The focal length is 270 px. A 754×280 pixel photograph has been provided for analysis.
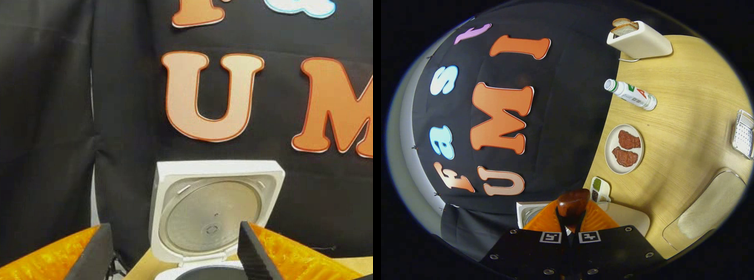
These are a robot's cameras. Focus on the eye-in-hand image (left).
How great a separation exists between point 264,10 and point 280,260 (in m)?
0.775

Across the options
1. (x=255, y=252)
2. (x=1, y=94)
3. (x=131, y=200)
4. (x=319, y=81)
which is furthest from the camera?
(x=131, y=200)

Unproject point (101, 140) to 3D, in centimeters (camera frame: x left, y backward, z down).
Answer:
(30.3, -92.5, 0.5)

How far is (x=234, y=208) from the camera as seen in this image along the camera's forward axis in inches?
15.78

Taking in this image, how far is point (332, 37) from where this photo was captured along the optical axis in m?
0.632

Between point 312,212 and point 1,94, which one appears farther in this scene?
point 312,212

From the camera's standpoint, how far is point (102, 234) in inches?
5.56

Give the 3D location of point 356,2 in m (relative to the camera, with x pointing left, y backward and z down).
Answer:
(-0.523, -0.582, -0.456)

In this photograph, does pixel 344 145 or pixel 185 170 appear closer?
pixel 185 170

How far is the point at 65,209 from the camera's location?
82.3 centimetres

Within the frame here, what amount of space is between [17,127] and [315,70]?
32.56 inches

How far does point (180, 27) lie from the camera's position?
76.1 cm

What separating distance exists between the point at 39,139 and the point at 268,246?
73.1 cm

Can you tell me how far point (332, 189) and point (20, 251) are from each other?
951 mm

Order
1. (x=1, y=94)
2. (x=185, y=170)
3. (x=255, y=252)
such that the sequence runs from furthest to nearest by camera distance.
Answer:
1. (x=1, y=94)
2. (x=185, y=170)
3. (x=255, y=252)

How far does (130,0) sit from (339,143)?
0.854 m

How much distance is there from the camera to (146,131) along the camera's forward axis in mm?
888

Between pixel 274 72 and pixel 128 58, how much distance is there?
1.547 ft

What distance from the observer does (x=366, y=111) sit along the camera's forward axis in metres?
0.633

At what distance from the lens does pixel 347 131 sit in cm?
66.3

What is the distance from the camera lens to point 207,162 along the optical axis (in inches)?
14.44

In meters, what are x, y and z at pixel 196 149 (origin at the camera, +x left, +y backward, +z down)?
(-0.029, -0.812, 0.034)

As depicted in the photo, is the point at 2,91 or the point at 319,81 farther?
the point at 319,81
